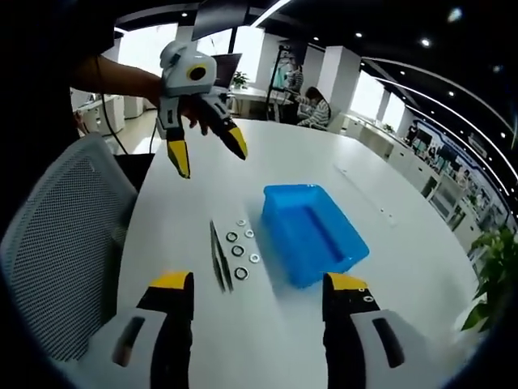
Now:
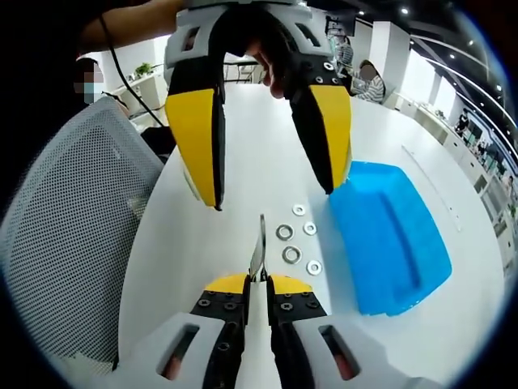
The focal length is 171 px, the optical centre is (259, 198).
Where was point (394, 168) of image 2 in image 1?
[315, 187]
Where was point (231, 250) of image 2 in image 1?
[197, 250]
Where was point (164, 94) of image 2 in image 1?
[121, 117]
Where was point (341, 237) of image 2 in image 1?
[273, 237]
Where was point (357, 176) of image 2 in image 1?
[282, 195]
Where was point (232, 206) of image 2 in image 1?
[194, 222]
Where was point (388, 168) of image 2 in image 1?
[309, 187]
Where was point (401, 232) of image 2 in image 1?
[323, 232]
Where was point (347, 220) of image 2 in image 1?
[274, 225]
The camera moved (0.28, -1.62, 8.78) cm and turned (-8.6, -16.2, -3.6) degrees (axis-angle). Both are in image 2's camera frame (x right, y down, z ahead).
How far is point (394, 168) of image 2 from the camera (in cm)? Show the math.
Same point in image 1: (315, 187)
Lens distortion: too large to triangulate
Depth ≈ 18.5 cm
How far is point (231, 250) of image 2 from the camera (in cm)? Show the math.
Same point in image 1: (197, 250)
Lens distortion: too large to triangulate
Depth ≈ 16.3 cm
